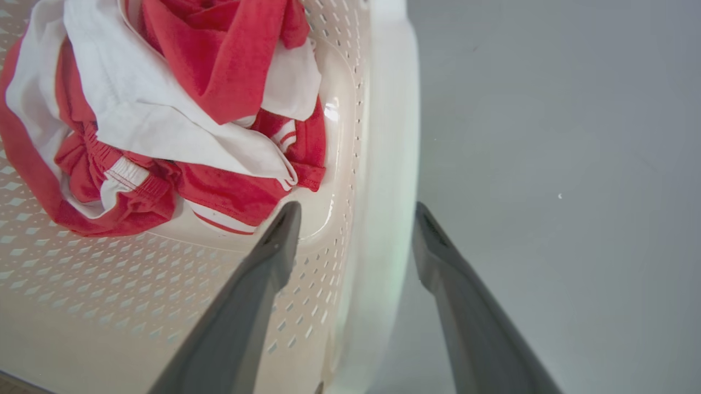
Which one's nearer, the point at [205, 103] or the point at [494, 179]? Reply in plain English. Going with the point at [205, 103].
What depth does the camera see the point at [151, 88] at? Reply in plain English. I'd estimate 169mm.
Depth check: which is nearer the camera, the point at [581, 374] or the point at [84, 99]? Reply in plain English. The point at [84, 99] is in front.
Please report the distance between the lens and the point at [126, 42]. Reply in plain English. I'd say 153mm.
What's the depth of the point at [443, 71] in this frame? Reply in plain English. Somewhere near 206mm.
